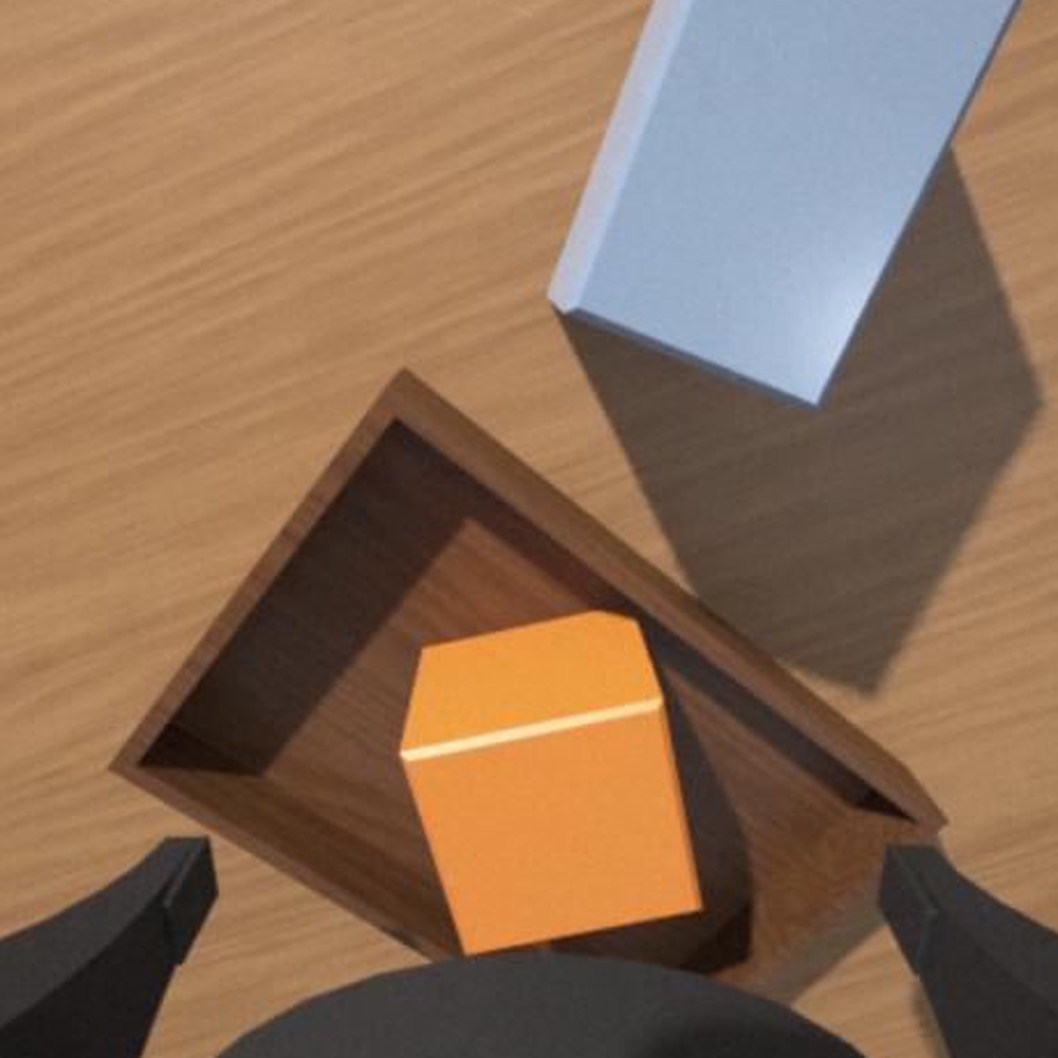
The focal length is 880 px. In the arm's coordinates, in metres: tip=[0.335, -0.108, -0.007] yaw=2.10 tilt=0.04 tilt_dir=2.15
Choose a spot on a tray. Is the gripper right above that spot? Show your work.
Tray: pixel (480, 570)
Spot straight below the gripper: (542, 814)
Error right in the picture: about -0.011 m
Error up in the picture: about 0.029 m
Picture right, in the arm's axes = (cos(yaw), sin(yaw)) = (cos(2.10), sin(2.10)) = (-0.505, 0.863)
Picture up, in the arm's axes = (-sin(yaw), cos(yaw)) = (-0.863, -0.505)
Move = error right * picture right + error up * picture up = -0.011 * (-0.505, 0.863) + 0.029 * (-0.863, -0.505) = (-0.019, -0.024) m
Target = tip + move = (0.335, -0.108) + (-0.019, -0.024) = (0.316, -0.132) m
Length of the move = sqrt((-0.019)^2 + (-0.024)^2) = 0.031 m
Lined up (within 0.02 m)? 0.031 >= 0.02, so no
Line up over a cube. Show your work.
Cube: pixel (549, 782)
Spot straight below the gripper: (542, 814)
Error right in the picture: about 0.001 m
Error up in the picture: about 0.006 m
Picture right, in the arm's axes = (cos(yaw), sin(yaw)) = (cos(2.10), sin(2.10)) = (-0.505, 0.863)
Picture up, in the arm's axes = (-sin(yaw), cos(yaw)) = (-0.863, -0.505)
Move = error right * picture right + error up * picture up = 0.001 * (-0.505, 0.863) + 0.006 * (-0.863, -0.505) = (-0.006, -0.002) m
Target = tip + move = (0.335, -0.108) + (-0.006, -0.002) = (0.329, -0.110) m
Length of the move = sqrt((-0.006)^2 + (-0.002)^2) = 0.006 m
Lined up already (within 0.02 m)? 0.006 < 0.02, so yes
